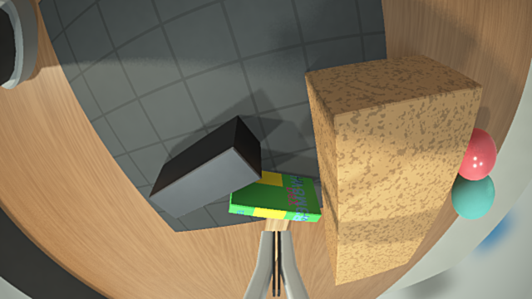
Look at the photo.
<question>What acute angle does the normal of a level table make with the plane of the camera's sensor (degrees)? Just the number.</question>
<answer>54</answer>
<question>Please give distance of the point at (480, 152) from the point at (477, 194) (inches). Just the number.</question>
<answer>3.0</answer>
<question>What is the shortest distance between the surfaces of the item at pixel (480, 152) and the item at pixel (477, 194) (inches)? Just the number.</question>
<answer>0.9</answer>
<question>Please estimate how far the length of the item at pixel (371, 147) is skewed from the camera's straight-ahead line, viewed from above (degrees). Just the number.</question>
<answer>11</answer>
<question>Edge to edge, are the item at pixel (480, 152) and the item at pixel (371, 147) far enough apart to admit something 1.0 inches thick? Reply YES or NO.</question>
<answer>YES</answer>
